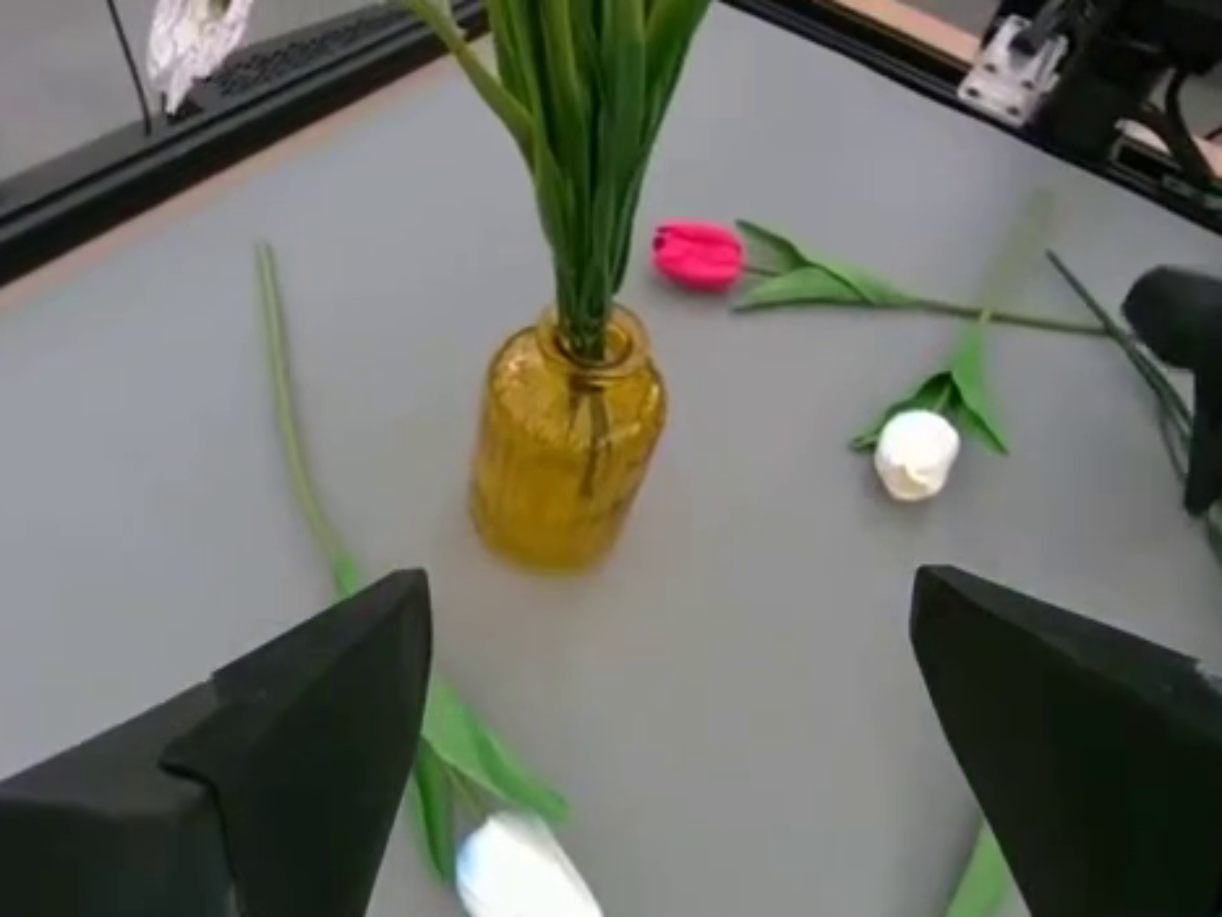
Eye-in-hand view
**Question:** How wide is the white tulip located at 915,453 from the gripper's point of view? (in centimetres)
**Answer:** 3.2 cm

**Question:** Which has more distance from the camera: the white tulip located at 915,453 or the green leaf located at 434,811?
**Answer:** the white tulip

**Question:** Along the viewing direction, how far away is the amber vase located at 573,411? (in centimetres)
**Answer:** 25.9 cm

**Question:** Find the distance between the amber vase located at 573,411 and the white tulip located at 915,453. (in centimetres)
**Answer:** 16.9 cm

